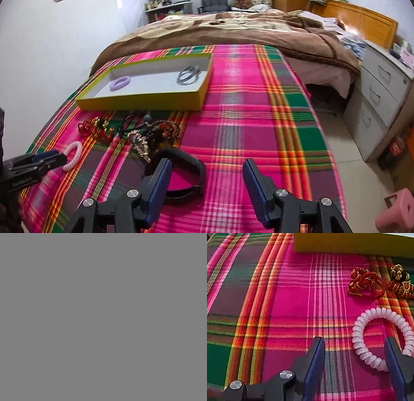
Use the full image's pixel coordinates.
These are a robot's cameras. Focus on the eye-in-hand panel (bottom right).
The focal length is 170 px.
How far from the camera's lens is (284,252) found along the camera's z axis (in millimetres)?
198

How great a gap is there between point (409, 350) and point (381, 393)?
4.0 cm

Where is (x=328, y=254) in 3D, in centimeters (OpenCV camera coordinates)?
(2.0, -7.3, 19.3)

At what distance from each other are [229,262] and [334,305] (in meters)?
0.143

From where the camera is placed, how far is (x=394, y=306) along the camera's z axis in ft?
0.490

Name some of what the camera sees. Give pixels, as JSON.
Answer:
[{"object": "pale pink spiral hair tie", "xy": [383, 335]}]

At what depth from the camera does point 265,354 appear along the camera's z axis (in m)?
0.132

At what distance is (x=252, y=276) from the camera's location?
179 mm

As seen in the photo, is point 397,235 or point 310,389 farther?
point 397,235

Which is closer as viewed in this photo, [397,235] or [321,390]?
[321,390]

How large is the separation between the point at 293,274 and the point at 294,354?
86 millimetres

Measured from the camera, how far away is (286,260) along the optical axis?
0.625 ft

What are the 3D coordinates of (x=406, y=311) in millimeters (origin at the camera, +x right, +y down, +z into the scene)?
(89, -4, 146)

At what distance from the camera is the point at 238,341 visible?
0.139 m

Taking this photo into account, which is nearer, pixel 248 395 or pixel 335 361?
pixel 248 395

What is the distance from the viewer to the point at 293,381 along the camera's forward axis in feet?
0.264

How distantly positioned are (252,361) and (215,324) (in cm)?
5.4

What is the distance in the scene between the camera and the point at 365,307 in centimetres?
15.1
